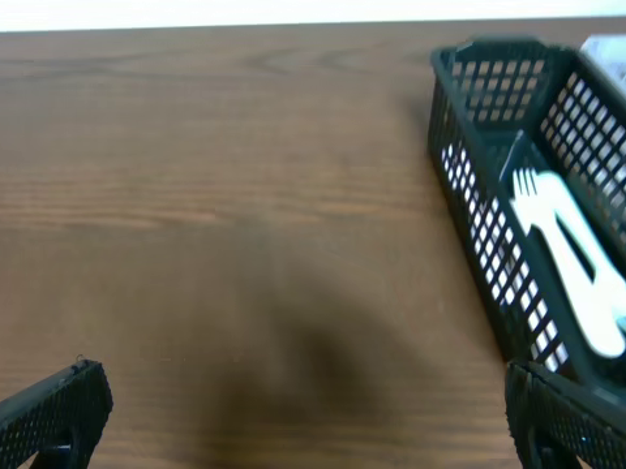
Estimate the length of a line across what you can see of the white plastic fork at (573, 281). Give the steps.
Actual span ≈ 16.1 cm
Edge pixels: (513, 173), (615, 356)
Span in the image = √((615 - 513)² + (356 - 173)²) = 210 px
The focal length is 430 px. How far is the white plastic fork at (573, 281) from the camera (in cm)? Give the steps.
Distance = focal length × actual span / span in the image = 430 × 16.1 / 210 = 33.0 cm
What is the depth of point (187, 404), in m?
0.255
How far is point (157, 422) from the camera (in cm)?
24.8
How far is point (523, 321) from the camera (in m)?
0.239
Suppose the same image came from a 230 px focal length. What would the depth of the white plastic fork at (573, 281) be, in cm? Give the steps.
Distance = focal length × actual span / span in the image = 230 × 16.1 / 210 = 17.6 cm
